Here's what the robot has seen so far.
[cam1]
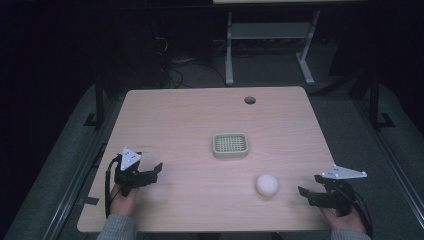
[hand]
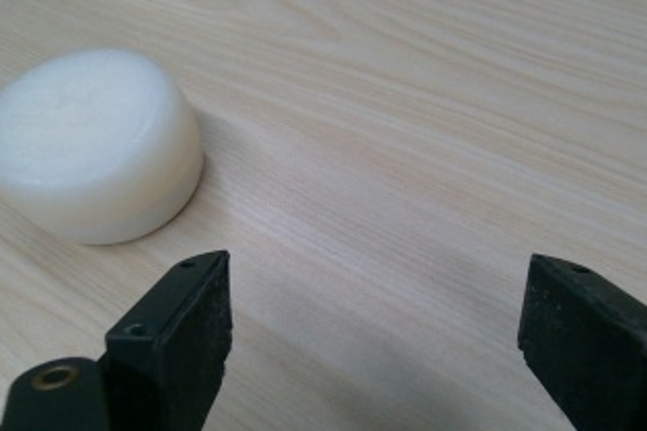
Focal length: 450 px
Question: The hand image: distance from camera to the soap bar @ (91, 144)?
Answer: Approx. 134 millimetres.

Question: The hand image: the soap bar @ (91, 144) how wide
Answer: Approx. 63 millimetres.

